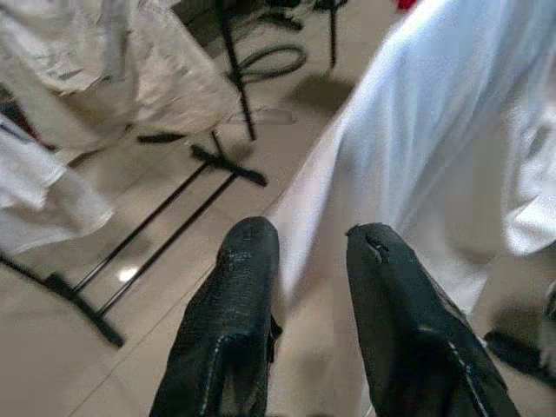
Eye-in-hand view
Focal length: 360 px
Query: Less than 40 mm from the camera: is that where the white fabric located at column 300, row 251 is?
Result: no
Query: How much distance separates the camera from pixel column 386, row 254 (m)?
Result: 0.075 m
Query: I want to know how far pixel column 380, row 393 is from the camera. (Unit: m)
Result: 0.066 m
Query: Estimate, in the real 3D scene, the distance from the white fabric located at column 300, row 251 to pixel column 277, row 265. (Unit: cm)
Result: 2.2 cm
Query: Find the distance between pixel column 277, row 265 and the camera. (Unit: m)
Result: 0.082 m
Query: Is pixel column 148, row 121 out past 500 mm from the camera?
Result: yes
